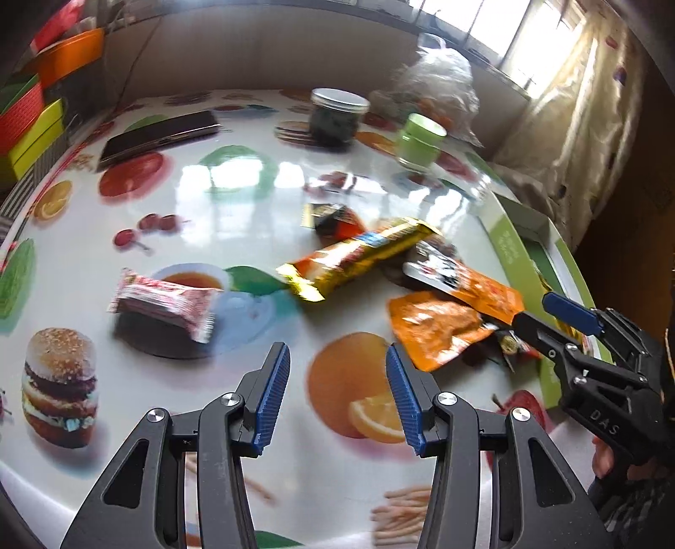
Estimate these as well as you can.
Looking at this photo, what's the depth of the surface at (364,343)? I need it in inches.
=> Close to 6.2 inches.
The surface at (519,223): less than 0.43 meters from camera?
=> Yes.
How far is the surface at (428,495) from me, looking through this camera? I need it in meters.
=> It's about 0.110 meters away.
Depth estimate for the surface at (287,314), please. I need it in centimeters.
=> It's about 15.6 centimeters away.
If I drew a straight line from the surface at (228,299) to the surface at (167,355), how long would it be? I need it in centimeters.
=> Just about 5.2 centimeters.
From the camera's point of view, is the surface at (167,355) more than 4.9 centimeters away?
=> Yes.
